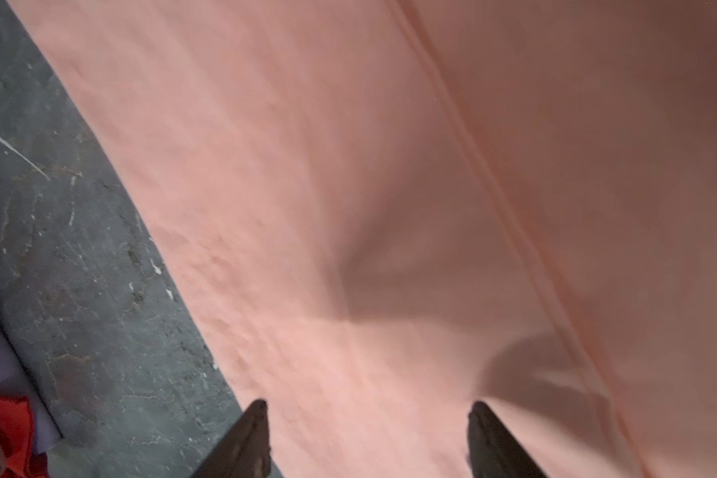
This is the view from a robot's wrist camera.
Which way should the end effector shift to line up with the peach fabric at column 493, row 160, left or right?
Right.
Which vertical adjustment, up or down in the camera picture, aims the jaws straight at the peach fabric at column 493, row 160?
Up.
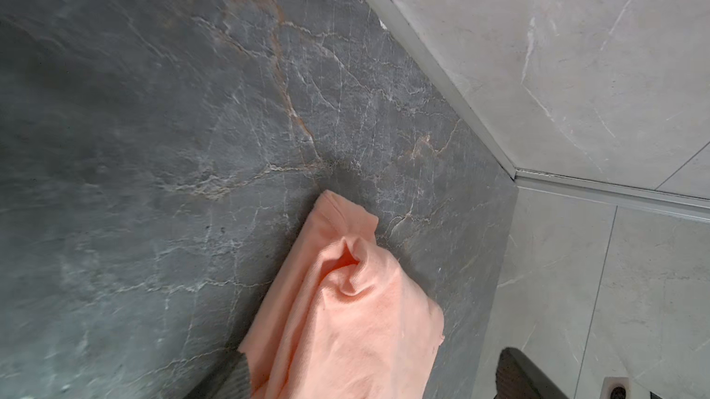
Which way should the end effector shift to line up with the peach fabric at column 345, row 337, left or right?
Left.
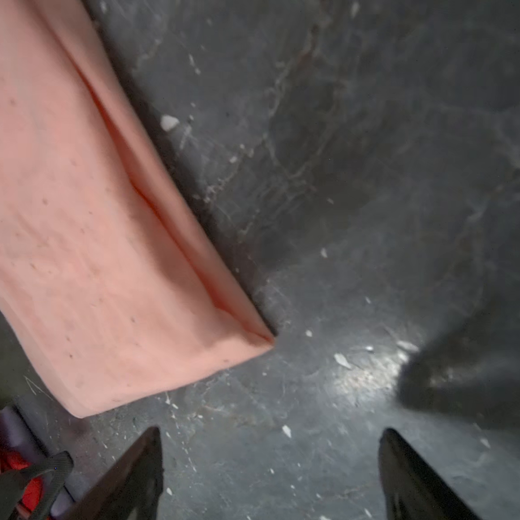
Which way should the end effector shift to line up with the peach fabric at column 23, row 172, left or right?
Left.
